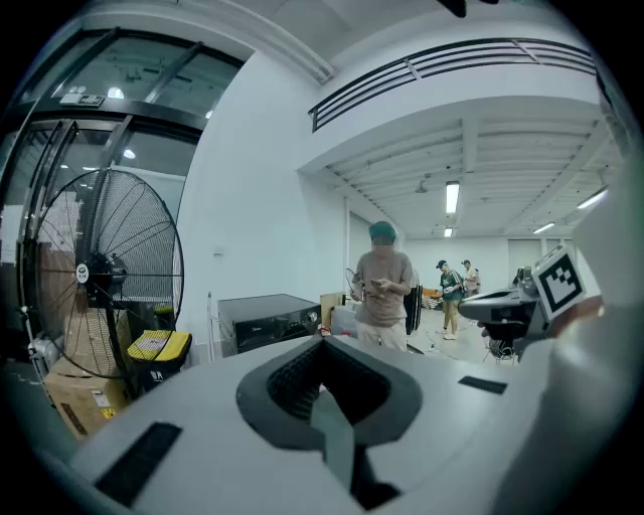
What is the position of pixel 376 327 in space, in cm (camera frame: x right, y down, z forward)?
(43.2, 52.9, 108.6)

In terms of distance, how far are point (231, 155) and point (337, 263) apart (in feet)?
6.69

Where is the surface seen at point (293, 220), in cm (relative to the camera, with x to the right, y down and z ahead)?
(-34.0, -47.4, 181.2)

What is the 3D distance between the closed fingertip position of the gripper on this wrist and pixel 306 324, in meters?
0.90

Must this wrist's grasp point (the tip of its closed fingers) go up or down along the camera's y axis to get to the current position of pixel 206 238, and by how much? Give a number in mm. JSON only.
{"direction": "up", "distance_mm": 231}

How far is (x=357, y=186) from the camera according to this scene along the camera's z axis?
268.3cm

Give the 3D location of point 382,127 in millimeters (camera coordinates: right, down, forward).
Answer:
(568, -1222, 1082)

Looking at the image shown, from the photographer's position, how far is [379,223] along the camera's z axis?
113.7 cm

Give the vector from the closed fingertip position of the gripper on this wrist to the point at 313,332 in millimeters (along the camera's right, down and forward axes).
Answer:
(-60, 441, 859)

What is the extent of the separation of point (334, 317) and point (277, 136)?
266.3 cm

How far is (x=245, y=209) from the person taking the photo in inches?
54.04

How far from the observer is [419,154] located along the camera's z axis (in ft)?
5.18

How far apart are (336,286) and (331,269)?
1.040 feet

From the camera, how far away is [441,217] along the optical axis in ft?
11.57

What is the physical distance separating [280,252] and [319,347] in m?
1.65

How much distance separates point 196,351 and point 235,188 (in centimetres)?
153.2

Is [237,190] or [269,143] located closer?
[237,190]

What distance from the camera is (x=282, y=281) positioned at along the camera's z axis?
1.69m

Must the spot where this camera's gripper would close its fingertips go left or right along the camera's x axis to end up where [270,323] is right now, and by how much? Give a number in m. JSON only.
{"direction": "left", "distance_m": 0.277}

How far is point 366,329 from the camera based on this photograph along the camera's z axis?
1.13 meters

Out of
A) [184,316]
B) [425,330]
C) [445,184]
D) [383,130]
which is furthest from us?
[425,330]

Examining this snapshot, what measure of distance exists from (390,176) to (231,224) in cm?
244.8

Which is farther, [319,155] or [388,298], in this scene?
[319,155]

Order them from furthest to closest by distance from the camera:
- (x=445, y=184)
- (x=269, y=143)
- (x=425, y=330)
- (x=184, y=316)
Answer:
(x=425, y=330)
(x=445, y=184)
(x=269, y=143)
(x=184, y=316)

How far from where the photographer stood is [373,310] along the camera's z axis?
110.3 centimetres

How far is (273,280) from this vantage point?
160.7 centimetres

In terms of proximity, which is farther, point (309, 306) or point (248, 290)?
point (248, 290)
